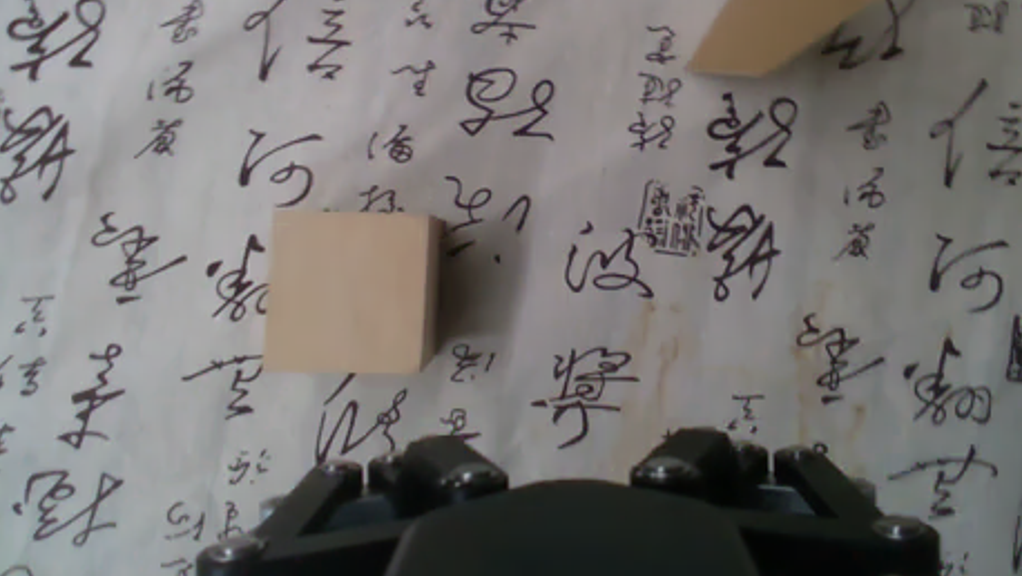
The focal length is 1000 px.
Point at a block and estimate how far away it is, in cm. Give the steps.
Position in the image: (349, 322)
Edge pixels: (271, 289), (436, 297)
Apparent span = √((436 - 271)² + (297 - 289)²) = 165 px
True span ≈ 6.2 cm
Distance from the camera = focal length × true span / apparent span = 1000 × 6.2 / 165 = 37.6 cm
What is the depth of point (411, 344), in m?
0.382
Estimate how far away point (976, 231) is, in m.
0.450
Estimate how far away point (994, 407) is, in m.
0.443
